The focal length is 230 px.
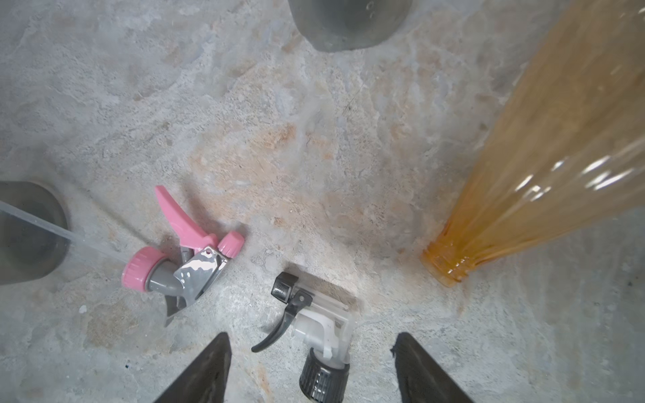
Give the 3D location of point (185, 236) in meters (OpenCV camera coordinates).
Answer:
(-0.097, 0.016, 0.172)

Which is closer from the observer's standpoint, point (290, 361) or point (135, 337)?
point (290, 361)

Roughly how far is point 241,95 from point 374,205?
0.13 meters

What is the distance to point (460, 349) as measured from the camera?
16.1 centimetres

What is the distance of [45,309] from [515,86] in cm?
43.0

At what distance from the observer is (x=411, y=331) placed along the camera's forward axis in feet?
0.54

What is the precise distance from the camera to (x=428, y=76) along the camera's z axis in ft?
0.52

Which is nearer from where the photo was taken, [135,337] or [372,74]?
[372,74]

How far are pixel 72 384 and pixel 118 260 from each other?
0.416 feet

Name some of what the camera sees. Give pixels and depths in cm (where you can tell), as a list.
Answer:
- pink-and-grey nozzle (198, 273): 17.3 cm
- black-and-white nozzle (321, 331): 16.5 cm
- orange bottle (545, 167)

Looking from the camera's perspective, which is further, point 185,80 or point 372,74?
point 185,80

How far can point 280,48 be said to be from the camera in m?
0.17

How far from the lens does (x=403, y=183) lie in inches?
6.39

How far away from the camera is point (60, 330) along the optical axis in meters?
0.21

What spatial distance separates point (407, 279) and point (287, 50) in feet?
0.60

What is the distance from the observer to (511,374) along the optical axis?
0.512ft

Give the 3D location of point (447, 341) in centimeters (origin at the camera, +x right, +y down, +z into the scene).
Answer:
(9.7, 8.5, 16.2)

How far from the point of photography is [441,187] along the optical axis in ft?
0.52
